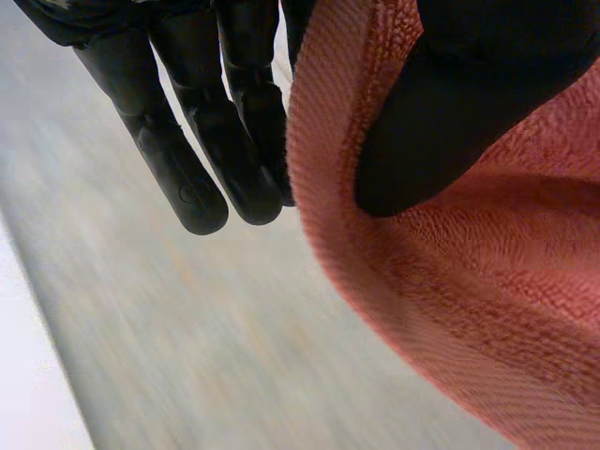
Guess how far the surface at column 166, row 358 is from the lens. A rough figure will do. Say it as you would aloud.
twenty-two inches

Find the depth of the surface at column 31, row 331. A rough figure will do. Say it as you would aloud.
twenty-three inches

Checking: how far is the surface at column 251, row 367 from my camera right now? A rough figure will do. Say it as you would aloud.
twenty-one inches

